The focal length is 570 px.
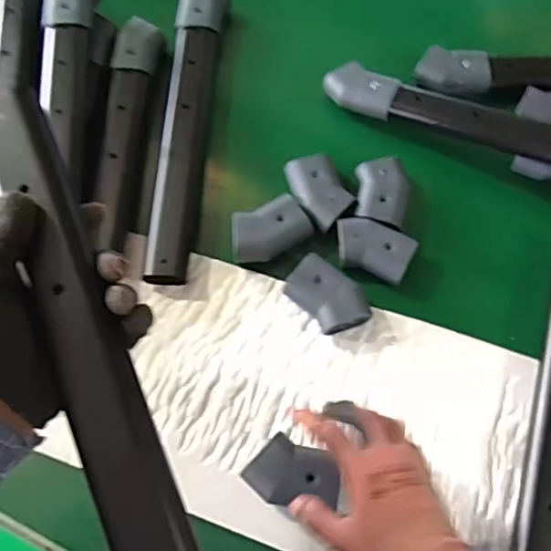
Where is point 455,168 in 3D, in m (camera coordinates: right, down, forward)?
(0.206, -0.123, 0.655)

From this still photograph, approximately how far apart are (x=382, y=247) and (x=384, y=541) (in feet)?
0.922

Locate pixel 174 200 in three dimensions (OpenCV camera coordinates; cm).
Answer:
(-10.4, -7.7, 59.0)

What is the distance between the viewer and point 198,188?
0.628m

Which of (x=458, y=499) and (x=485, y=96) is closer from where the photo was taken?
(x=458, y=499)

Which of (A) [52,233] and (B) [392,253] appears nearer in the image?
(A) [52,233]

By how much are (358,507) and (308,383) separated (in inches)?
6.26

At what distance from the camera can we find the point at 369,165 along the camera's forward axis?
23.99 inches

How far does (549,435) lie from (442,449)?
3.67 inches

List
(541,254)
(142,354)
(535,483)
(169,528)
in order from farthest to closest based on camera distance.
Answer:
(541,254) → (142,354) → (535,483) → (169,528)

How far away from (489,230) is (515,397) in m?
0.190

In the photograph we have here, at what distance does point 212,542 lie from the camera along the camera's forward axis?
49.0cm

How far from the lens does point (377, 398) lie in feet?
1.747

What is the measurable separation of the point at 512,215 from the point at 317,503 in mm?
387

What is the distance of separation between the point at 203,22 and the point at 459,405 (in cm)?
51.8

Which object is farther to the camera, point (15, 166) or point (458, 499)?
point (458, 499)

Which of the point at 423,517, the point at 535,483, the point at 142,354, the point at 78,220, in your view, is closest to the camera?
the point at 78,220

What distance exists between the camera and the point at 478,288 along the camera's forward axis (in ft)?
1.999

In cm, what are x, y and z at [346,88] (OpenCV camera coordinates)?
(8.0, -21.2, 64.7)

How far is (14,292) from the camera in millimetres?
317

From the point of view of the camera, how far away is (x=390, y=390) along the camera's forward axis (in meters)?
0.536

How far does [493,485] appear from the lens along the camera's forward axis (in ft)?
1.665

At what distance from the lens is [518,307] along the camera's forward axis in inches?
23.10
